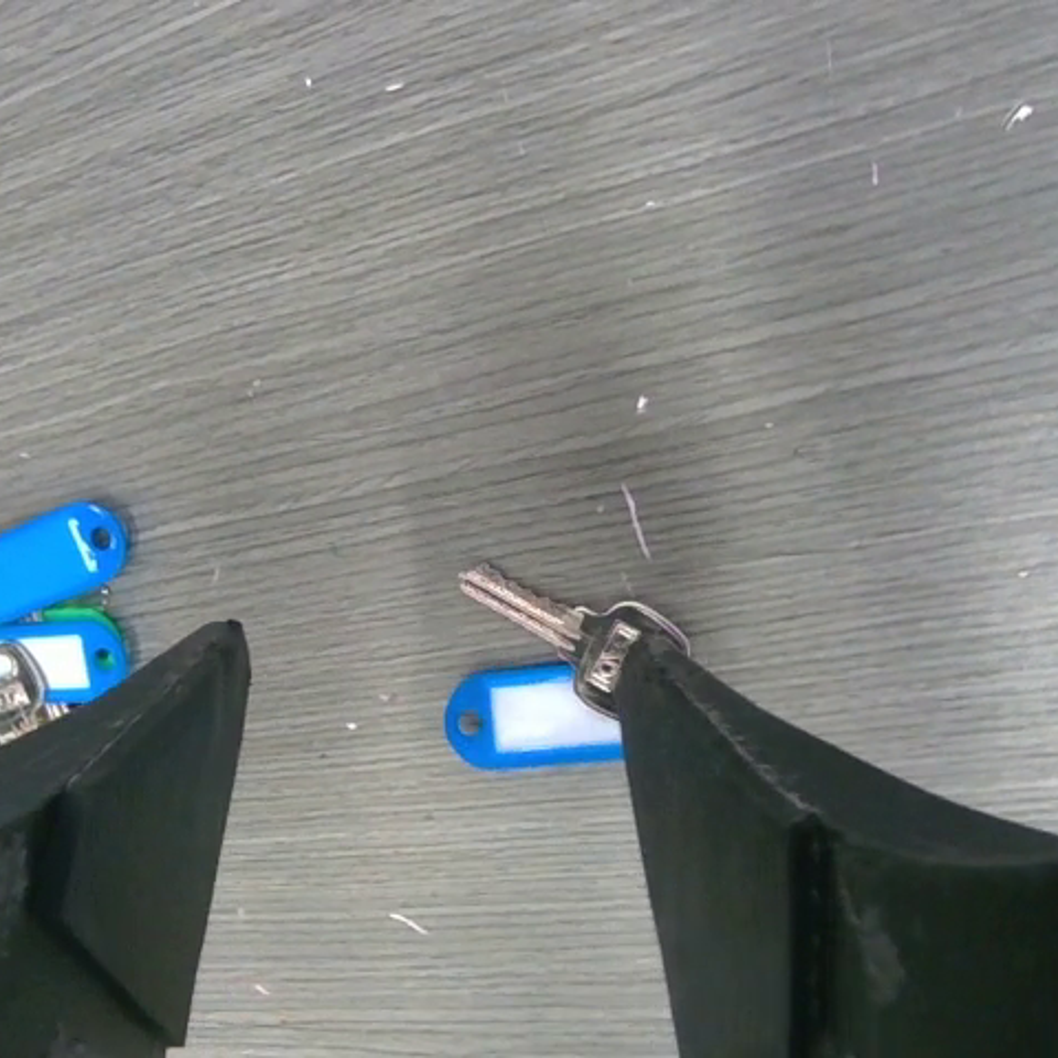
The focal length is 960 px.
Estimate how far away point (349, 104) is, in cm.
21.7
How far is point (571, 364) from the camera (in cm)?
20.7
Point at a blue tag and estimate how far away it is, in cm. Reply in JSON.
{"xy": [80, 655], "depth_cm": 24.6}
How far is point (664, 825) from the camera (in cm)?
11.9
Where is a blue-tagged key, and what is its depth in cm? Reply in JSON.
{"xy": [49, 560], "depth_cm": 24.2}
